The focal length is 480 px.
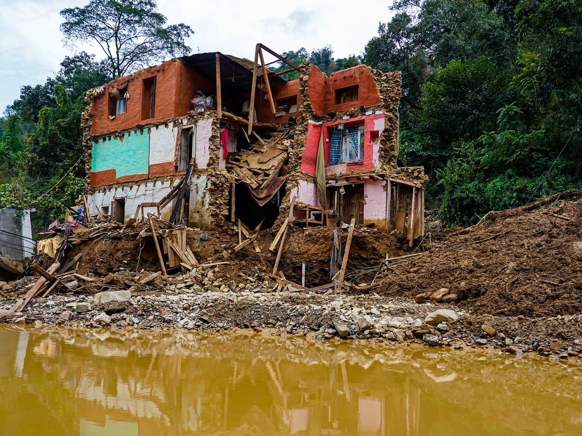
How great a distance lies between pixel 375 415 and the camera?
232 inches

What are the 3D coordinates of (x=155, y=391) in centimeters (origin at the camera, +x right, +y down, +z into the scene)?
(-188, 242, 670)

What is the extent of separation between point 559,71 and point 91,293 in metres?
18.9

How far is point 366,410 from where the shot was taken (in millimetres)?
6080

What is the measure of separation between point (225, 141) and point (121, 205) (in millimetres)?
6080

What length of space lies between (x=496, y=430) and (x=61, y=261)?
1672 cm

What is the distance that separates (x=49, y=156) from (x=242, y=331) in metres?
25.0

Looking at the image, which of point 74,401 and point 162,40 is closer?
point 74,401

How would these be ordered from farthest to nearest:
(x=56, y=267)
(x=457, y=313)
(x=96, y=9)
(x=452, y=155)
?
1. (x=96, y=9)
2. (x=452, y=155)
3. (x=56, y=267)
4. (x=457, y=313)

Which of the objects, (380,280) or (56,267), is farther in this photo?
(56,267)

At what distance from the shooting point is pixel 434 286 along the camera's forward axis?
13259 millimetres

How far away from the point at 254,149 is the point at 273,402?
16848mm

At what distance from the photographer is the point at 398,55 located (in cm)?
3311

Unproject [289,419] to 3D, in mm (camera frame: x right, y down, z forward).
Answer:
(-16, 2379, 5712)

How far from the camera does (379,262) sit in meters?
16.7

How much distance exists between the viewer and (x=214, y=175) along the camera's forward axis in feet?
65.6

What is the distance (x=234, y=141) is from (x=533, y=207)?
41.8ft

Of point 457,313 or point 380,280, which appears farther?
point 380,280

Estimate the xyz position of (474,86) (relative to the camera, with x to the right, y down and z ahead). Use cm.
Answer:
(1009, -724, 2668)

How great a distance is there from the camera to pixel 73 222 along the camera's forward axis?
66.5 ft

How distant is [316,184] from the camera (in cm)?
2047

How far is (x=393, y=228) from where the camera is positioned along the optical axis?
1909 centimetres

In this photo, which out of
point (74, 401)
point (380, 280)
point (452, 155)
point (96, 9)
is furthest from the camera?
point (96, 9)
